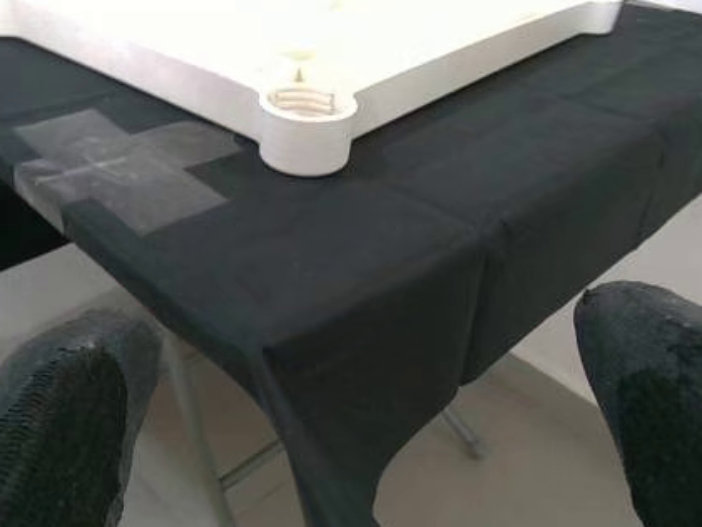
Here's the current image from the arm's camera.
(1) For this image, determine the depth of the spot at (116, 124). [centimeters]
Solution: 43.2 cm
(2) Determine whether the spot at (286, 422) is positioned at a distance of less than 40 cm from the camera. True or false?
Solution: true
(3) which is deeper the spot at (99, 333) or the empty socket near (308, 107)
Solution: the empty socket near (308, 107)
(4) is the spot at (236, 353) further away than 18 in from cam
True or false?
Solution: false
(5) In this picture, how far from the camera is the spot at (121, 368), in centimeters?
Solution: 8.7 cm
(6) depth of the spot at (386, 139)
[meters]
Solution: 0.433 m
